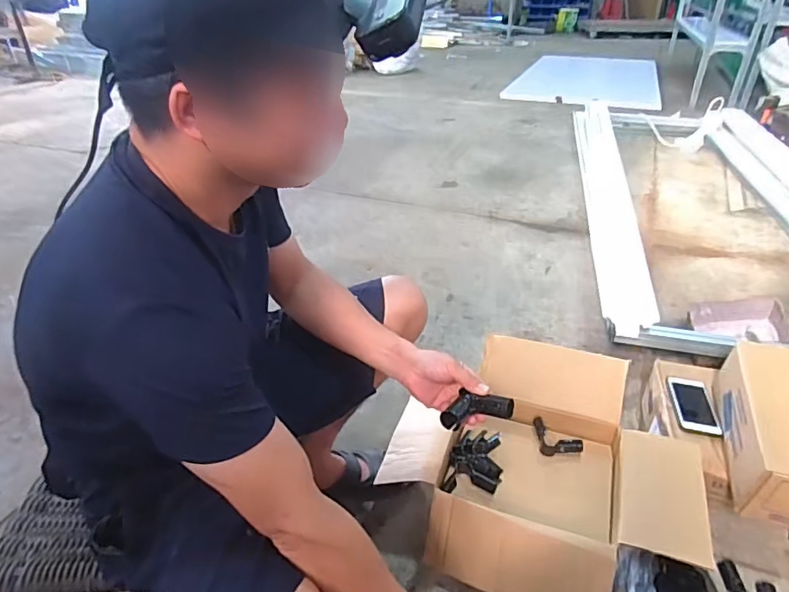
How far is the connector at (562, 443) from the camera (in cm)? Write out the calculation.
Edge pixels: (532, 421), (583, 450)
Real size: about 12.1 cm
Size in the image = sqrt((583 - 532)^2 + (450 - 421)^2) = 59 px
Focal length: about 520 px
Distance from the camera = focal length * real size / size in the image = 520 * 12.1 / 59 = 106.6 cm
